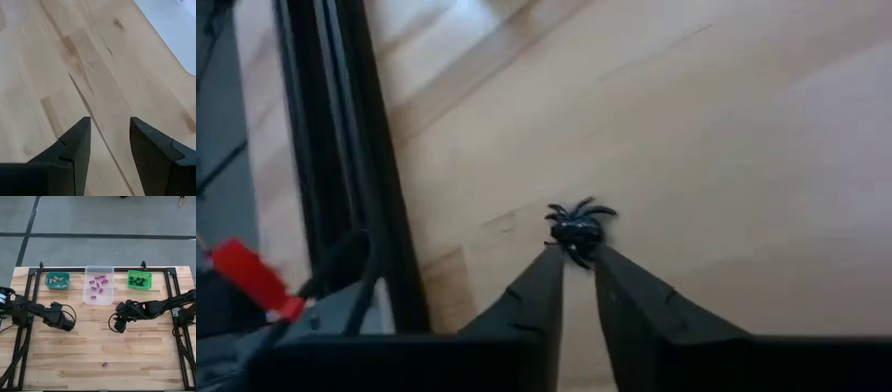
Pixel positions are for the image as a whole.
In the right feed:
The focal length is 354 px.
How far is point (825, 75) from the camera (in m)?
0.102
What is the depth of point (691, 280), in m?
0.120
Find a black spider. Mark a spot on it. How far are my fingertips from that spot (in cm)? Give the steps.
Where the fingertips would meet: pixel (579, 260), depth ~ 11.0 cm
Black spider: pixel (577, 222), depth ~ 13.9 cm
Forward = object depth - fingertip depth = 13.9 - 11.0 = 2.9 cm
Right of the fingertips ~ 0.2 cm
Down from the fingertips ~ -1.0 cm
Distance = sqrt(forward**2 + right**2 + down**2) = sqrt(2.9**2 + 0.2**2 + (-1.0)**2) = 3.1 cm
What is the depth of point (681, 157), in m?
0.123
